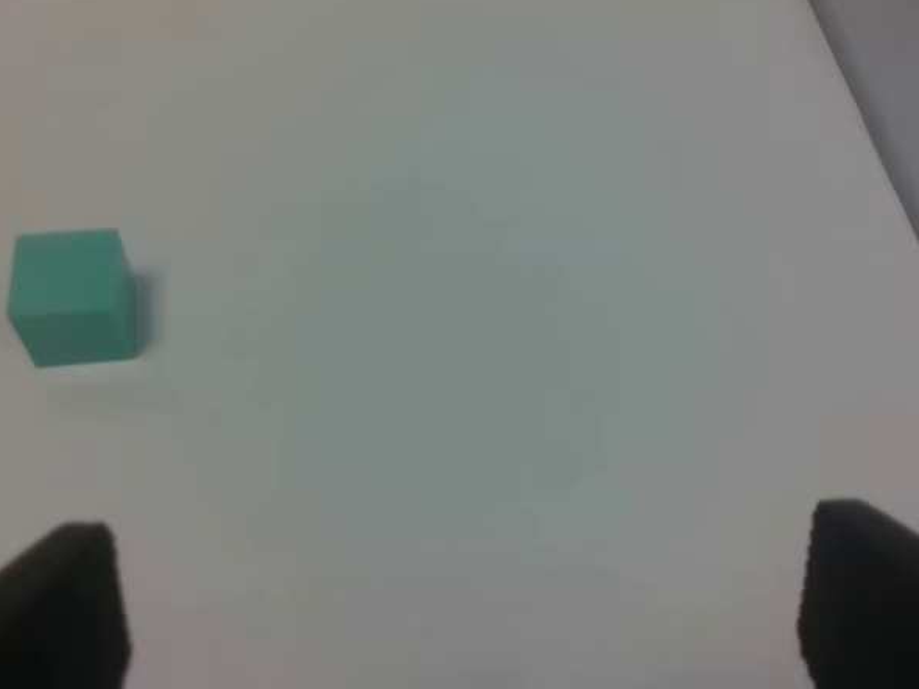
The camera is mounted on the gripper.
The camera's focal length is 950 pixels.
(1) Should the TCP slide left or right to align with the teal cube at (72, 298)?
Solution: left
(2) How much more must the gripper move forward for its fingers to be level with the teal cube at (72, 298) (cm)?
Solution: about 26.0 centimetres
